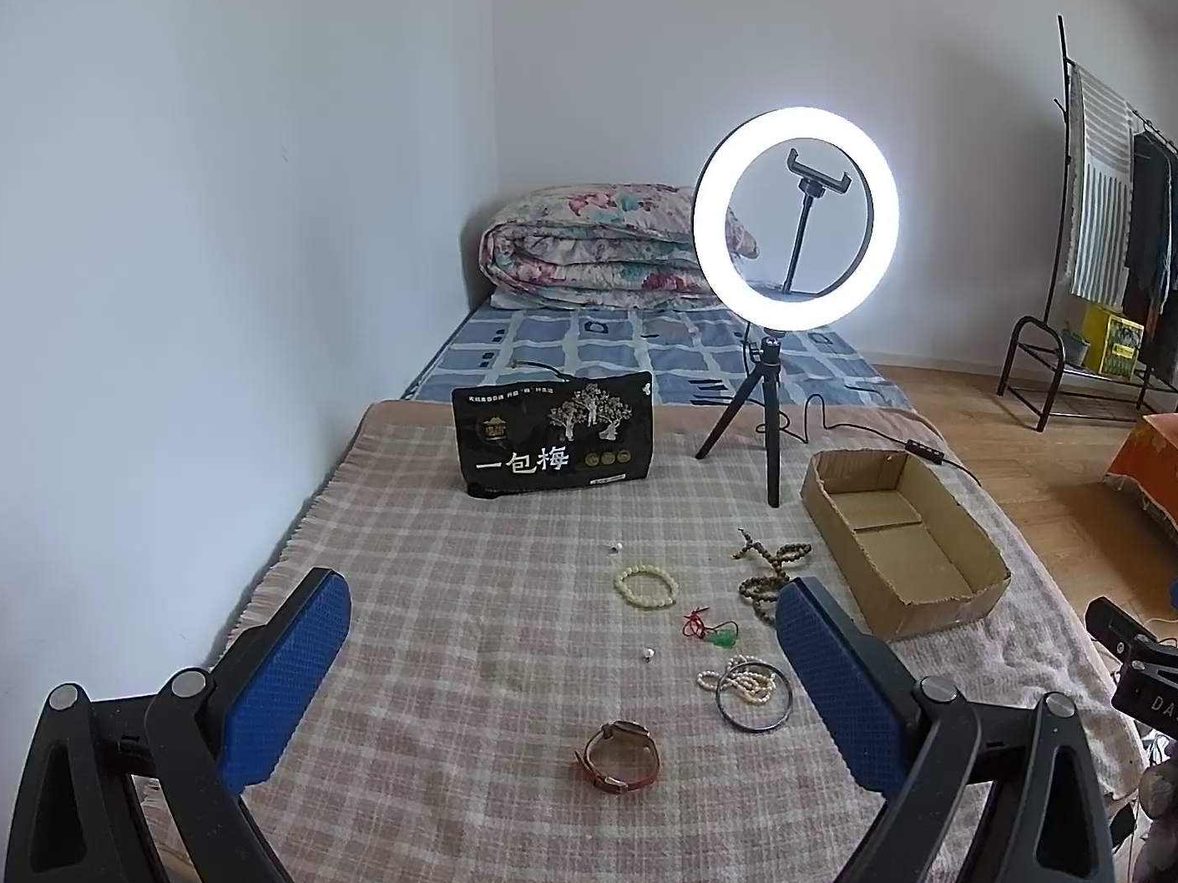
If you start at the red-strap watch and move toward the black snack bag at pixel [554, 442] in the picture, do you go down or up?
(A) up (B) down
(A)
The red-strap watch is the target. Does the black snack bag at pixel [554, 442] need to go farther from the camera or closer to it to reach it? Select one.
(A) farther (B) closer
(B)
